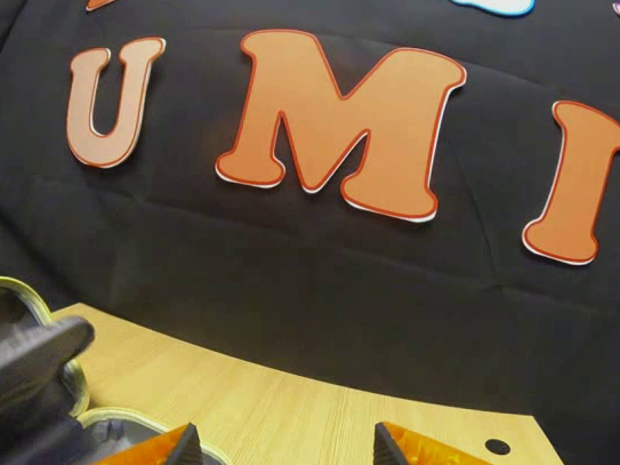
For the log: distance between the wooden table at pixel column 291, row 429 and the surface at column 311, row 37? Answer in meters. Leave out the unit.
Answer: 0.696
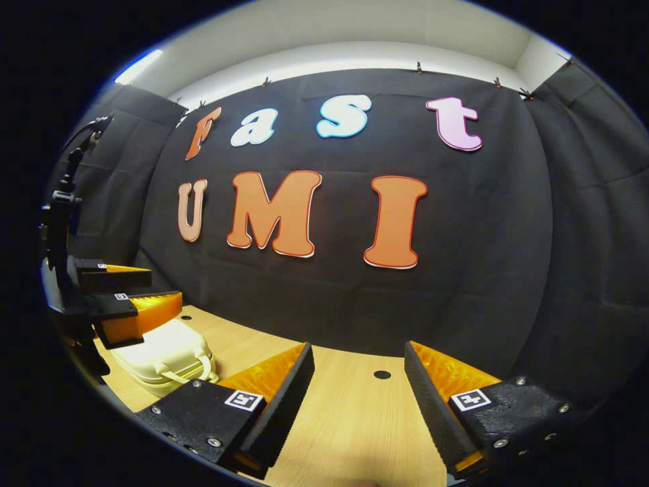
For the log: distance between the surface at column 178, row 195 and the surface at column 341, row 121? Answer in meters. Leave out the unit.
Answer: 0.817
